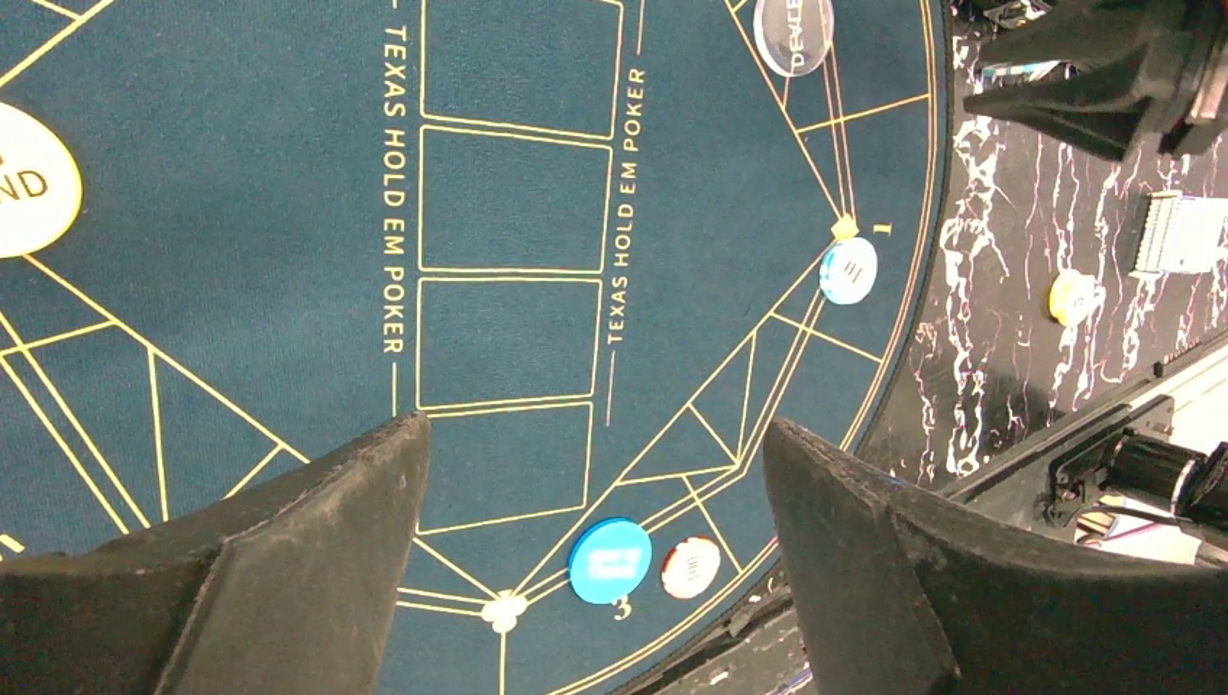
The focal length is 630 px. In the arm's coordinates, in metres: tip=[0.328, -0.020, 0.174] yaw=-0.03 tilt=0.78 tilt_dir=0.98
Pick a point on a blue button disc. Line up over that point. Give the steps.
Blue button disc: at (611, 553)
Going straight down, the gripper lands at: (440, 321)
Offset right in the image ≈ 0.085 m
Offset up in the image ≈ -0.139 m
Image right, in the arm's axes = (cos(yaw), sin(yaw)) = (cos(-0.03), sin(-0.03)) = (1.000, -0.030)
Image up, in the arm's axes = (-sin(yaw), cos(yaw)) = (0.030, 1.000)
Move = offset right · image right + offset up · image up = 0.085 · (1.000, -0.030) + (-0.139) · (0.030, 1.000) = (0.081, -0.142) m
New position = tip + move = (0.328, -0.020) + (0.081, -0.142) = (0.409, -0.162) m
Distance to move = √(0.081² + (-0.142)²) = 0.163 m
Already lined up (within 0.02 m)? 0.163 ≥ 0.02, so no
